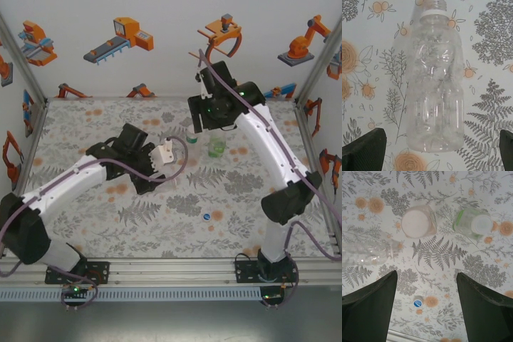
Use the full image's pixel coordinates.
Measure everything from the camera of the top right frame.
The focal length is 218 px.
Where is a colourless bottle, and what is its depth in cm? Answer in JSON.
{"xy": [433, 83], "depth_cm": 27.4}
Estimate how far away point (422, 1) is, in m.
0.253
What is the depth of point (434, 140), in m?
0.293
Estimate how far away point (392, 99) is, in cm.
28.6
